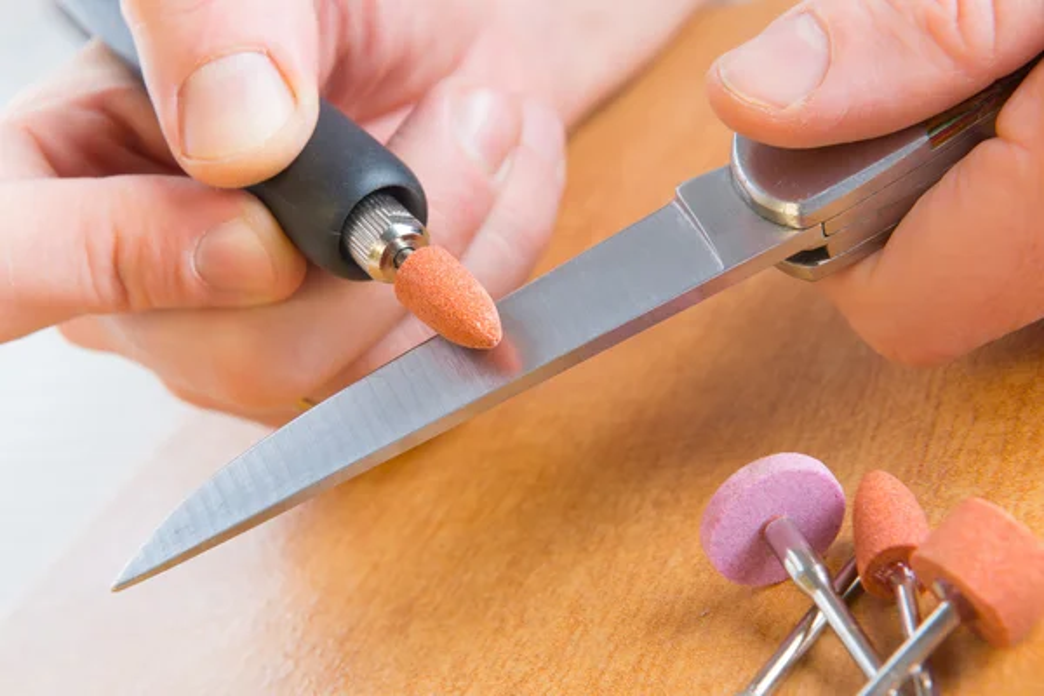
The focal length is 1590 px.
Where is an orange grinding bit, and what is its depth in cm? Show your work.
Pixel: (884, 529)
Opposite edges: (881, 597), (890, 474)
Size in pixels = √((890 − 881)² + (597 − 474)²) = 123 px
True size ≈ 1.4 cm
Depth = focal length × true size / size in pixels = 1590 × 1.4 / 123 = 18.1 cm
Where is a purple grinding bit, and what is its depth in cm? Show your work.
Pixel: (783, 536)
Opposite edges: (740, 470), (876, 672)
Size in pixels = √((876 − 740)² + (672 − 470)²) = 244 px
True size ≈ 2.9 cm
Depth = focal length × true size / size in pixels = 1590 × 2.9 / 244 = 18.9 cm
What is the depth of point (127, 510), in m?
0.26
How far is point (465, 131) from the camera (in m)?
0.27
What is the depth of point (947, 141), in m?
0.20
